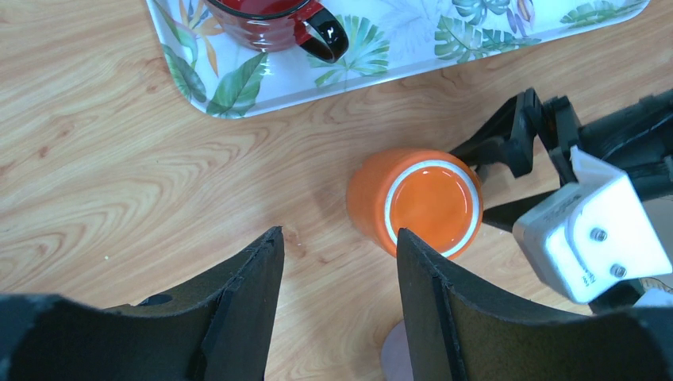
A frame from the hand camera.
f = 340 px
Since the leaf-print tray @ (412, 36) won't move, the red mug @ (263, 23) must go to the right in the image to meet it.
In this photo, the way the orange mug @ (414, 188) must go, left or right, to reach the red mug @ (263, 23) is left.
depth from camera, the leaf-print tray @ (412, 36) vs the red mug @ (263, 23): farther
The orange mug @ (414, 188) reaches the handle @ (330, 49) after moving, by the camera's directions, 0.057 m left, 0.089 m up and 0.014 m back.
